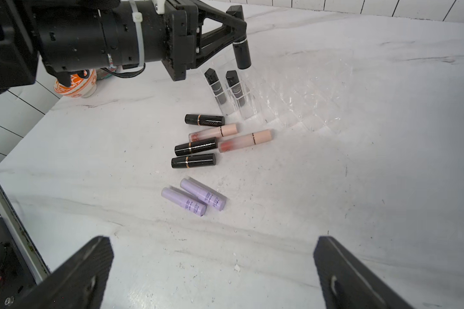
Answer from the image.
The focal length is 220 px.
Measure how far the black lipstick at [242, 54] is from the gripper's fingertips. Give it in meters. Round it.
The Euclidean distance from the gripper fingertips to the black lipstick at [242, 54] is 0.23 meters.
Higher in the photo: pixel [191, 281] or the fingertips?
The fingertips are higher in the photo.
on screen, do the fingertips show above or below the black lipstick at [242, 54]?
In the frame, the fingertips are below the black lipstick at [242, 54].
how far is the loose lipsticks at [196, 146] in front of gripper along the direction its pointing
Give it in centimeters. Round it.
To be level with the loose lipsticks at [196, 146], the gripper must still advance 27 centimeters.
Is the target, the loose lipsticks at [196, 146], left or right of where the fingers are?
Compared with the jaws, the loose lipsticks at [196, 146] is off to the left.
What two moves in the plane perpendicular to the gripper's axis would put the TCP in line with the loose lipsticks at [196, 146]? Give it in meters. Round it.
To line the gripper up with the loose lipsticks at [196, 146] in its own frame, it should move 0.03 meters to the left and 0.12 meters down.
